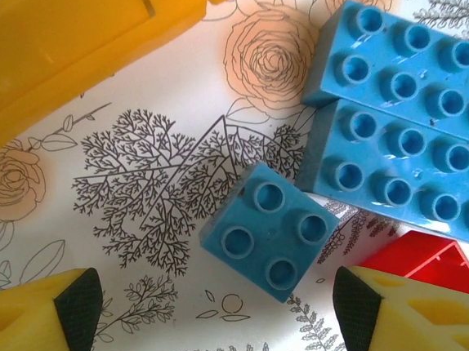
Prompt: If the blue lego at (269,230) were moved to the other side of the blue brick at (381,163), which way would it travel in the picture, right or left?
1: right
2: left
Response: 1

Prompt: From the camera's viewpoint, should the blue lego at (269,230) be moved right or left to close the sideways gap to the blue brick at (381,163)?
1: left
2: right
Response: 2

